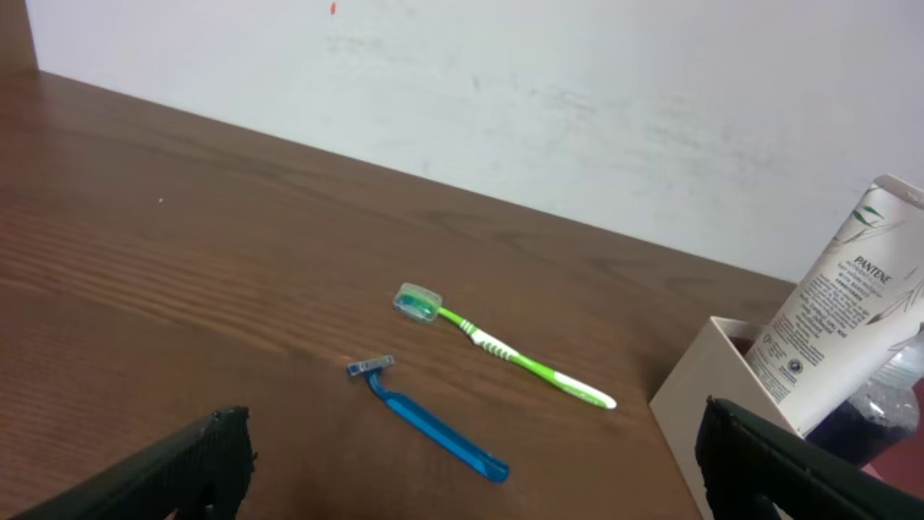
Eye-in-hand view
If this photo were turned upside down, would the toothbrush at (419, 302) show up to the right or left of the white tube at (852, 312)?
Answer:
right
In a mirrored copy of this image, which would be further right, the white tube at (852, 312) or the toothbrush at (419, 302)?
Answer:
the toothbrush
